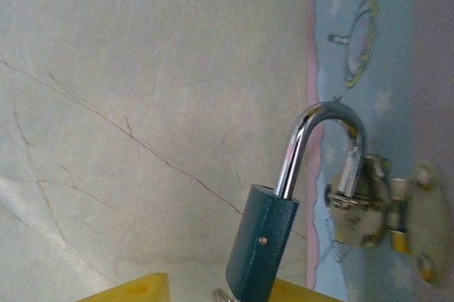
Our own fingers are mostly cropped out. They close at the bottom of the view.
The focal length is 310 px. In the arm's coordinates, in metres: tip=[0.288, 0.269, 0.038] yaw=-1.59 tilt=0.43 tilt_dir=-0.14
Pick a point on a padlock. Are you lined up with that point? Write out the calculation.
Padlock: at (266, 223)
Where the gripper would land: (202, 261)
Offset right in the image ≈ 0.011 m
Offset up in the image ≈ 0.025 m
Image right, in the arm's axes = (cos(yaw), sin(yaw)) = (cos(-1.59), sin(-1.59)) = (-0.019, -1.000)
Image up, in the arm's axes = (-sin(yaw), cos(yaw)) = (1.000, -0.019)
Move = offset right × image right + offset up × image up = 0.011 × (-0.019, -1.000) + 0.025 × (1.000, -0.019) = (0.025, -0.011) m
New position = tip + move = (0.288, 0.269) + (0.025, -0.011) = (0.313, 0.258) m
Length of the move = √(0.025² + (-0.011)²) = 0.027 m
Lined up (within 0.02 m)? 0.027 ≥ 0.02, so no
